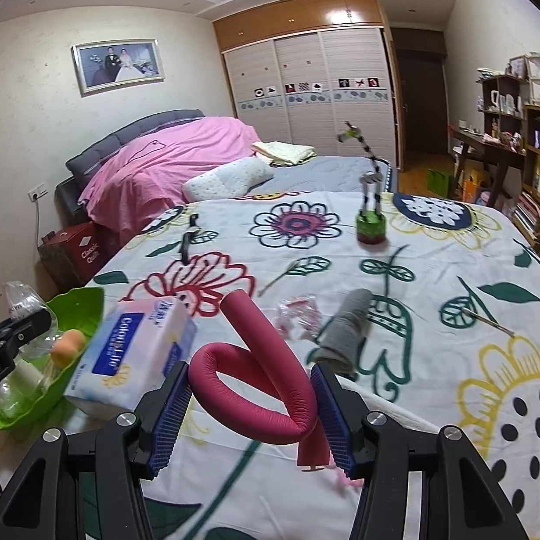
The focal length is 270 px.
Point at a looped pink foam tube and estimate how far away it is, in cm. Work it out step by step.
Location: (251, 382)
Opposite edges: (220, 423), (300, 362)
Size in pixels = sqrt((300 - 220)^2 + (423 - 362)^2) = 101 px
Physical size ≈ 4.2 cm
Depth = focal length * physical size / size in pixels = 270 * 4.2 / 101 = 11.2 cm
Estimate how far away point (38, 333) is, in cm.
16.2
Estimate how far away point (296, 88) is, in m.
2.819
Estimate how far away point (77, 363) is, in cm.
23.4
